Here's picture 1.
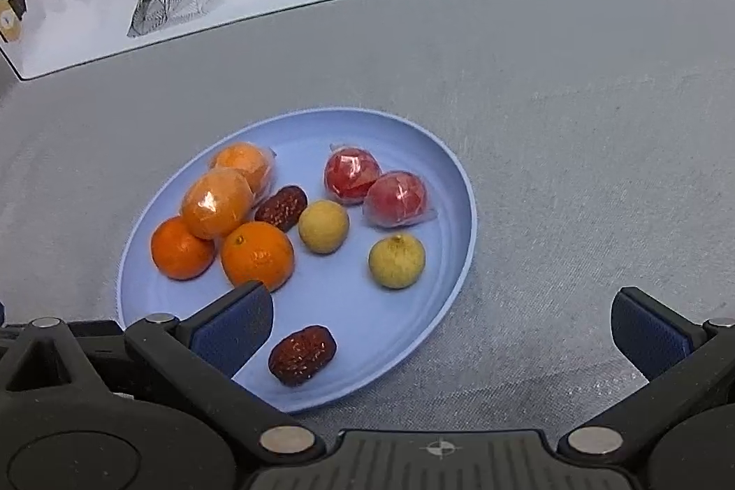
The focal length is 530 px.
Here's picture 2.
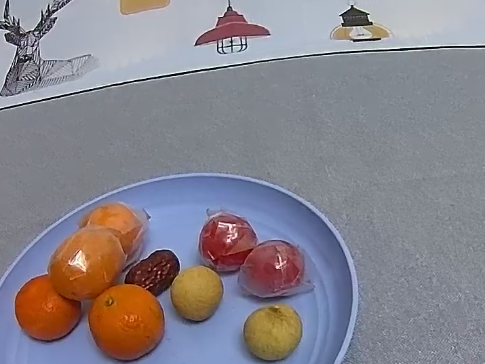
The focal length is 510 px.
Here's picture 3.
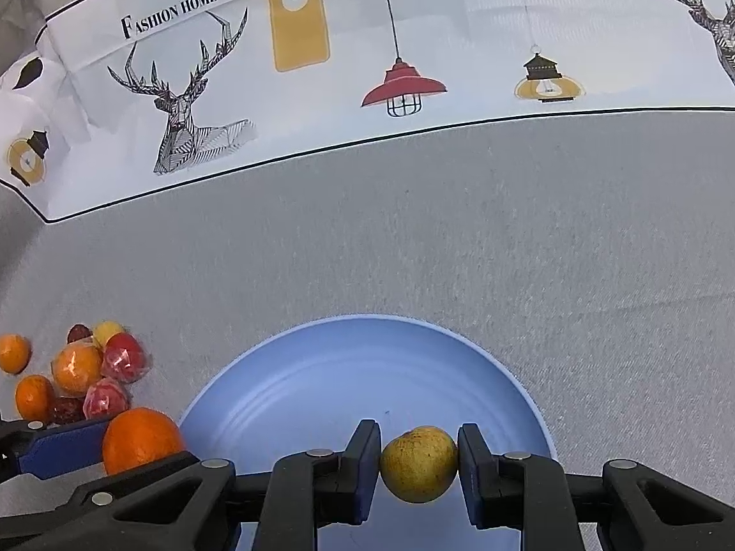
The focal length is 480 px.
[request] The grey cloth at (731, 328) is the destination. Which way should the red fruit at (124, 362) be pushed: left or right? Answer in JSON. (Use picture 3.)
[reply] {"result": "right"}
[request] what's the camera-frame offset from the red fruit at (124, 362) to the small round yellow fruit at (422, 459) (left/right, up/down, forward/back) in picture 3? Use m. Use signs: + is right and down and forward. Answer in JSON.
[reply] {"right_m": 0.199, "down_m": 0.011, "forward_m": -0.147}
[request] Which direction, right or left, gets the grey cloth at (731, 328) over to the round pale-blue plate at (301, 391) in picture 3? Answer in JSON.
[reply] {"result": "left"}
